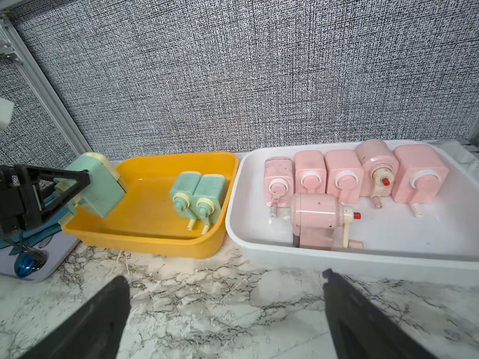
With the gripper as reference, the white plastic tray seen at (459, 246) sits to the right.
In this image, the yellow bin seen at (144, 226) sits on the gripper's left.
